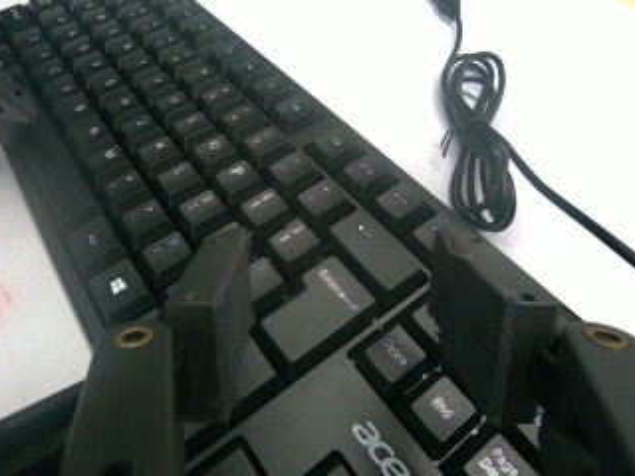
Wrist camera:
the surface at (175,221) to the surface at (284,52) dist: 14 cm.
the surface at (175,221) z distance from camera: 16 cm.
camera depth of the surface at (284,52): 25 cm.
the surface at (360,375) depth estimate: 13 cm.
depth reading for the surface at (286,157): 17 cm.
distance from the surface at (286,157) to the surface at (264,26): 14 cm.
